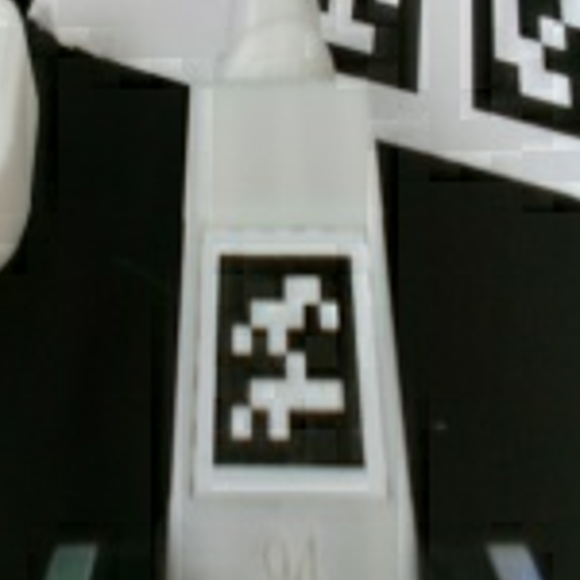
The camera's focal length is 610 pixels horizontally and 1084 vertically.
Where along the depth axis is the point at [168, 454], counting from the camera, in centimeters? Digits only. 11.5
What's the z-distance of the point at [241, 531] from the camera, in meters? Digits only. 0.072
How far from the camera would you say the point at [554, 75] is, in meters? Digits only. 0.158
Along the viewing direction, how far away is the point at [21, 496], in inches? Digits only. 4.3
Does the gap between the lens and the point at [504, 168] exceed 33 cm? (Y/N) N
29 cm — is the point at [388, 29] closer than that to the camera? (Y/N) Y
